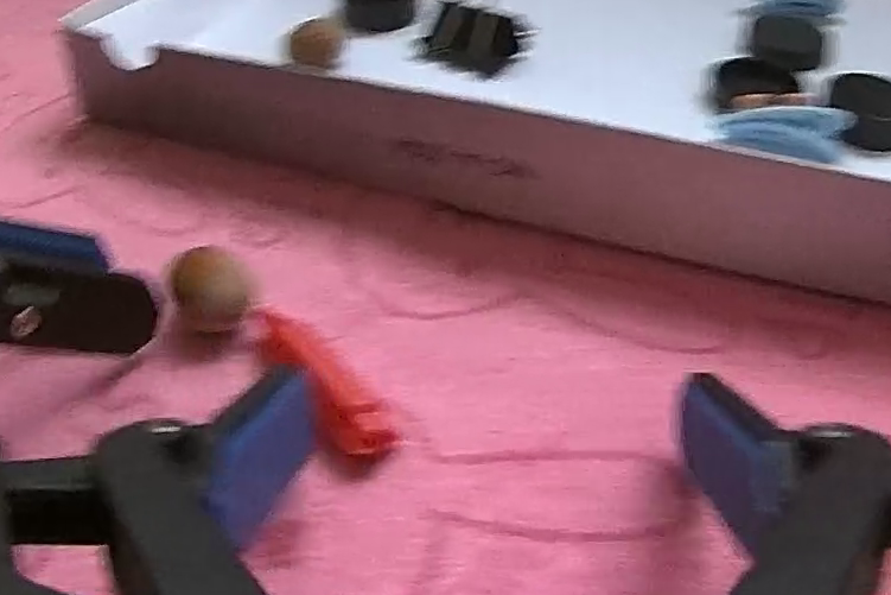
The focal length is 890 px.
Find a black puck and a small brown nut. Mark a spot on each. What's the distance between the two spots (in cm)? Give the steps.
Black puck: at (878, 102), depth ≈ 26.1 cm
Small brown nut: at (212, 290), depth ≈ 18.9 cm
Difference across the image ≈ 18.9 cm
Depth difference = 26.1 - 18.9 = 7.2 cm
Distance = √(difference across the image² + depth difference²) = √(18.9² + 7.2²) = 20.2 cm
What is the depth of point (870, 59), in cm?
30.8
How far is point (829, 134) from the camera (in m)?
0.25
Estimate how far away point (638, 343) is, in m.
0.20
